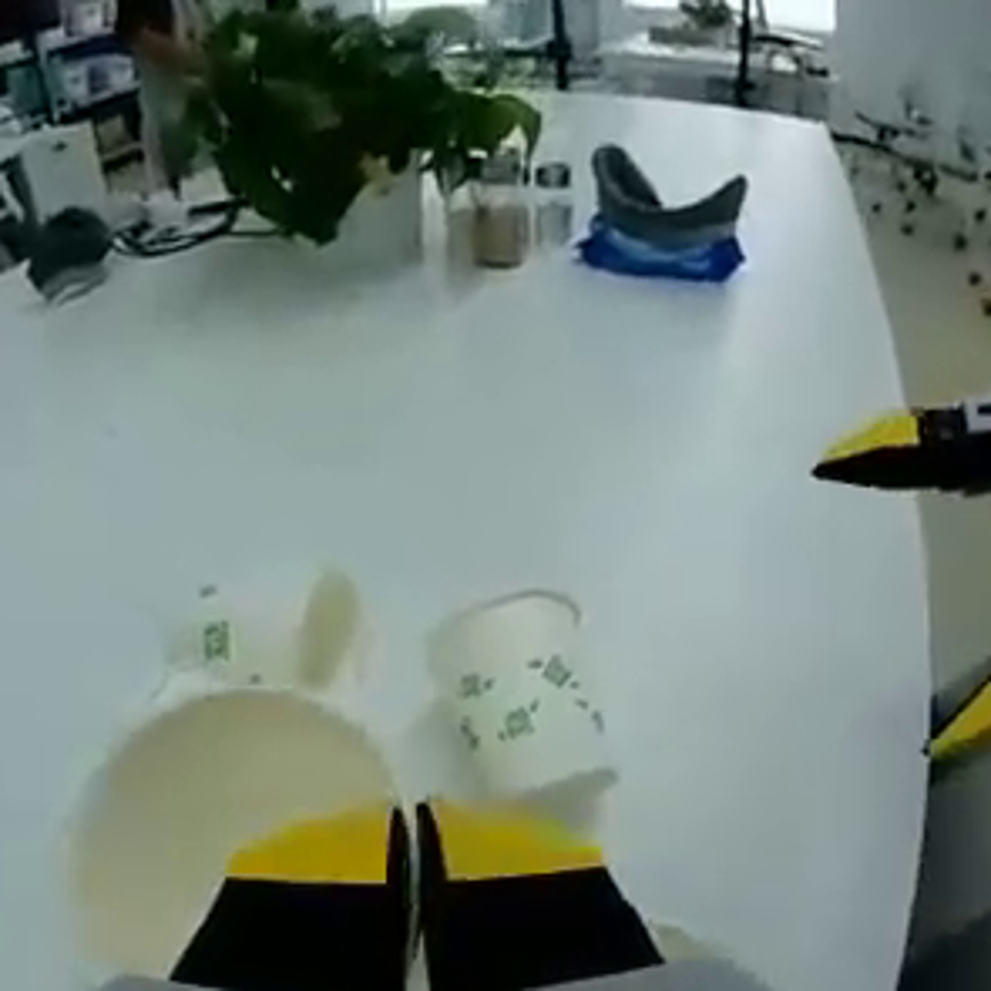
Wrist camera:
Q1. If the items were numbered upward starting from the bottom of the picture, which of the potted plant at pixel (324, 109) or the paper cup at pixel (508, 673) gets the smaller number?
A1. the paper cup

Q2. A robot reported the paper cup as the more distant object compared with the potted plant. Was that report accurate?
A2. no

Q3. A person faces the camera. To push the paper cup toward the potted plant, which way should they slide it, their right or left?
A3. right

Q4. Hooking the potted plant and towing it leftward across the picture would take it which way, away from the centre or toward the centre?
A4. away from the centre

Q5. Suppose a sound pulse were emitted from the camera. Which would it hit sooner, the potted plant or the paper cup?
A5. the paper cup

